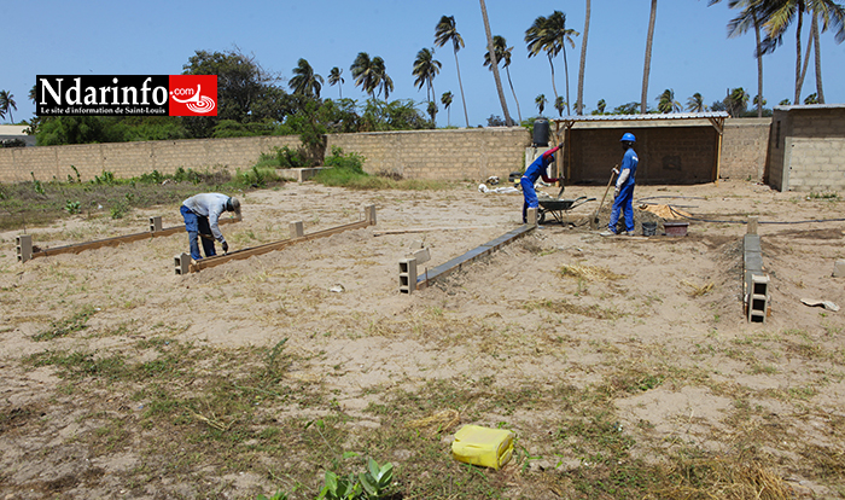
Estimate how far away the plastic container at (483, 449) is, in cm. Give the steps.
Edge pixels: (452, 441), (512, 453)
True size ≈ 32.5 cm
Size in the image = √((512 − 452)² + (453 − 441)²) = 61 px
Focal length ≈ 550 px
Depth = focal length × true size / size in the image = 550 × 32.5 / 61 = 293.0 cm
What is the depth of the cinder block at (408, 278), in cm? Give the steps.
Edge pixels: (407, 258), (407, 293)
True size ≈ 37.5 cm
Size in the image = 293 − 258 = 35 px
Depth = focal length × true size / size in the image = 550 × 37.5 / 35 = 589.3 cm
